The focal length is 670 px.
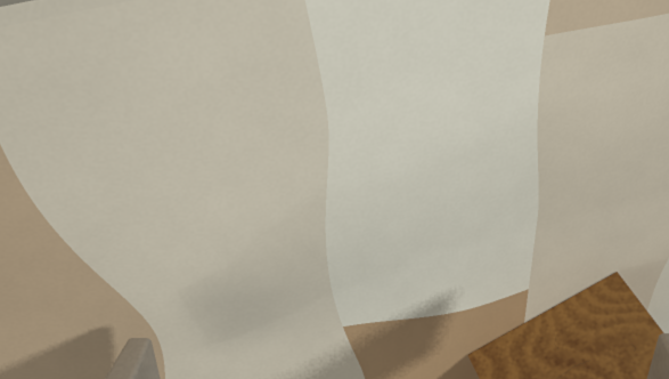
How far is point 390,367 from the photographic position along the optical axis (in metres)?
0.183

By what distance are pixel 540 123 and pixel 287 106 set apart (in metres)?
0.055

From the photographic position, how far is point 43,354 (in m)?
0.143

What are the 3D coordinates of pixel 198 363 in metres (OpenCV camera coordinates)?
(-0.031, 0.041, 0.159)

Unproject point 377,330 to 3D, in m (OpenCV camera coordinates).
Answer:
(0.011, 0.036, 0.170)

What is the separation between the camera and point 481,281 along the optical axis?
16.9 cm

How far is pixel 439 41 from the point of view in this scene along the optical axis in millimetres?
118

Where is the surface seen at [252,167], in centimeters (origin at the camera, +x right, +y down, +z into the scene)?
(-1.5, -0.4, 12.6)

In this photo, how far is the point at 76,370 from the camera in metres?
0.149

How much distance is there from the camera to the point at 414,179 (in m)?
0.139

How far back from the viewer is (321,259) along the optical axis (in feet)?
0.482

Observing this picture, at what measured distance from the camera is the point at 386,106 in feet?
0.408

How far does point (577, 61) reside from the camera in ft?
0.424
